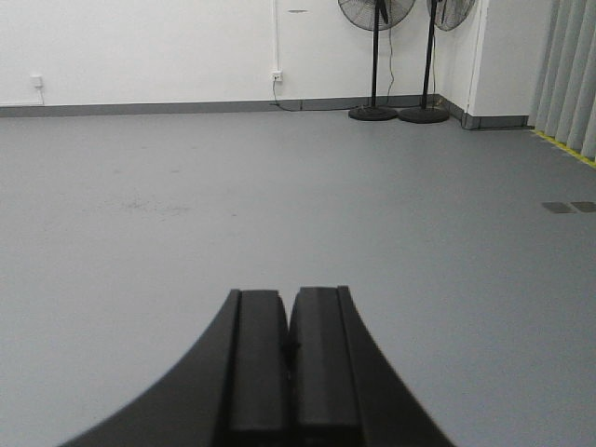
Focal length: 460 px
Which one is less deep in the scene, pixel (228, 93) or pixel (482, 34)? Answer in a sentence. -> Looking at pixel (228, 93) and pixel (482, 34), what sits nearer the lens is pixel (482, 34).
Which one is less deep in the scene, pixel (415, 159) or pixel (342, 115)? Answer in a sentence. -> Looking at pixel (415, 159) and pixel (342, 115), what sits nearer the lens is pixel (415, 159).
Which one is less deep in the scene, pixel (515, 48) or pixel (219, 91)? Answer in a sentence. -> Looking at pixel (515, 48) and pixel (219, 91), what sits nearer the lens is pixel (515, 48).
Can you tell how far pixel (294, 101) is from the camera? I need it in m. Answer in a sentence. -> Relative to the camera, pixel (294, 101) sits at a depth of 3.9m.
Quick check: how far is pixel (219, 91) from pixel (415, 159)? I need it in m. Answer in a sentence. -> Going straight from pixel (219, 91) to pixel (415, 159) covers 1.8m.
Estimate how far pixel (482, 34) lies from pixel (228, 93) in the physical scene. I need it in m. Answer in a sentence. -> In the real scene, pixel (228, 93) and pixel (482, 34) are separated by 2.0m, point to point.
